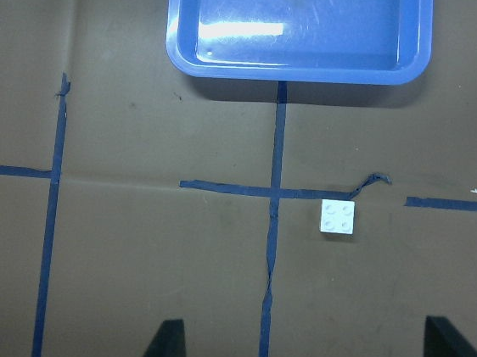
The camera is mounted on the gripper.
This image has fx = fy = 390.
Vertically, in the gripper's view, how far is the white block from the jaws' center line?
0.3 inches up.
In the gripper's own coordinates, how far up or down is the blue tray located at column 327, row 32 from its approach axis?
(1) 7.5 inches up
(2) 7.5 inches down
1
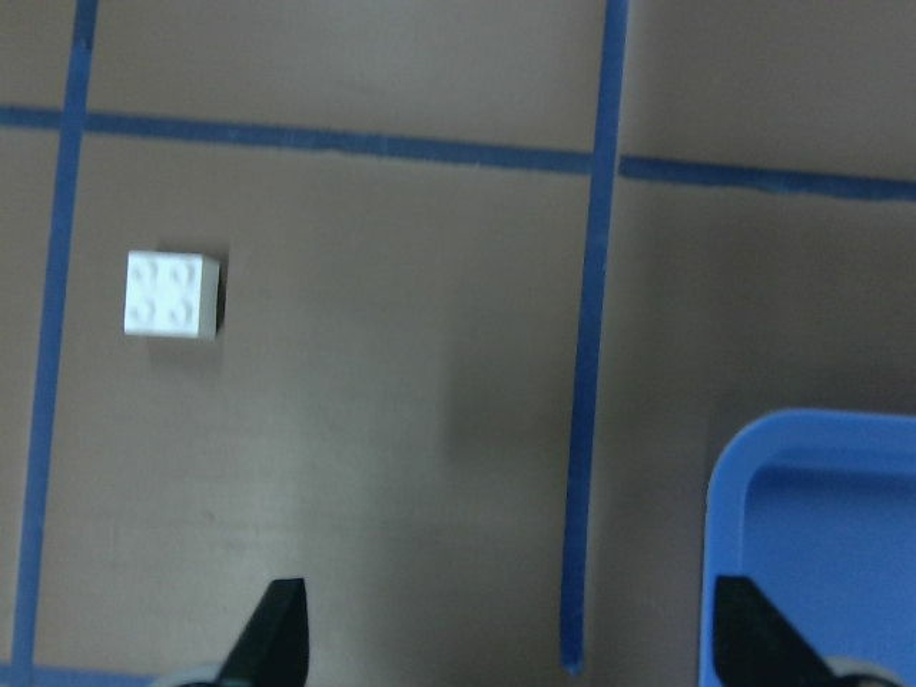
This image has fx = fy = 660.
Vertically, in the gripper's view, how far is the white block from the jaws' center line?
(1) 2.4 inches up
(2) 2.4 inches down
1
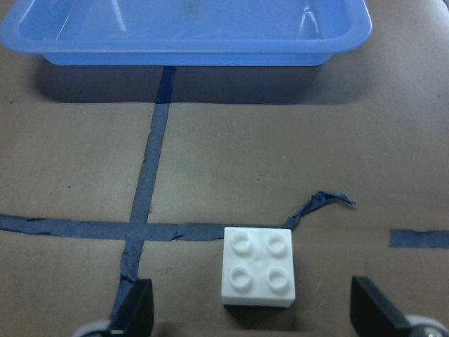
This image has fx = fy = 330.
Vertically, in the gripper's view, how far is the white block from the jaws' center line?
0.5 inches up.
